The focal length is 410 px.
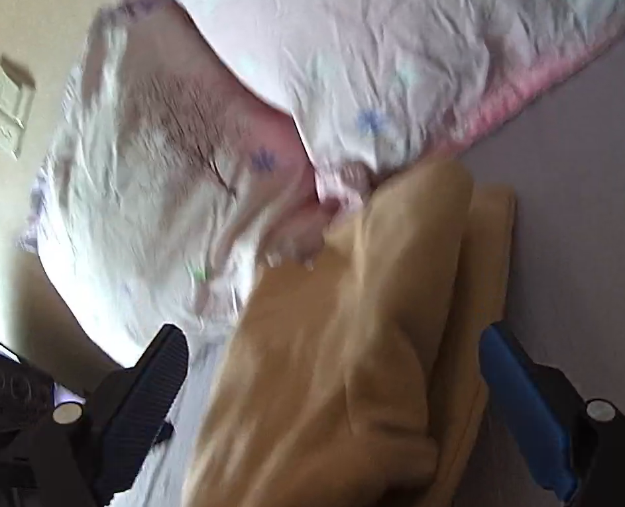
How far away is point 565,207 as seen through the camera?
0.18m

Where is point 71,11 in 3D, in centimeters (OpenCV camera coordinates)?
(-32.1, -30.5, 39.3)

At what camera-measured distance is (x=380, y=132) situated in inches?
11.24

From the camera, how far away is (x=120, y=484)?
71mm

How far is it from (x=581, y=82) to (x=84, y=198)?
48.0 centimetres

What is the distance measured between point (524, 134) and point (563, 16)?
3.41 inches

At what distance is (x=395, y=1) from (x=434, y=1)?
0.077ft

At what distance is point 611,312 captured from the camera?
137 mm

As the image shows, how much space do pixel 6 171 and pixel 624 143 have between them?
87.7cm

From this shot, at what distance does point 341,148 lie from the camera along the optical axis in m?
0.31

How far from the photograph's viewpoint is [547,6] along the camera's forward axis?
0.18m

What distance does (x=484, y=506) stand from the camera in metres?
0.14

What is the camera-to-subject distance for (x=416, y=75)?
24.0 cm

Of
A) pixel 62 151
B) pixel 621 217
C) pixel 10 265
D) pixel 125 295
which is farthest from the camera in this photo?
pixel 10 265

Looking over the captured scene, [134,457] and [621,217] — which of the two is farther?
[621,217]

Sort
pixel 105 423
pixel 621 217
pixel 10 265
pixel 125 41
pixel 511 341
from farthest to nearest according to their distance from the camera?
pixel 10 265 → pixel 125 41 → pixel 621 217 → pixel 511 341 → pixel 105 423

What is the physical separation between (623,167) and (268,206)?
0.959ft

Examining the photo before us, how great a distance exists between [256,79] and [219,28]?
0.05 m

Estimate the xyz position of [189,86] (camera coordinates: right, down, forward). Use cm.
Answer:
(-11.4, -15.0, 33.7)

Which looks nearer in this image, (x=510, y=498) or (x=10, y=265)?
(x=510, y=498)

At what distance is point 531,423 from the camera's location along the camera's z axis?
3.06 inches

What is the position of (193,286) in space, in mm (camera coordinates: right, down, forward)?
(-127, 36, 424)

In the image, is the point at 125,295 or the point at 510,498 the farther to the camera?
the point at 125,295
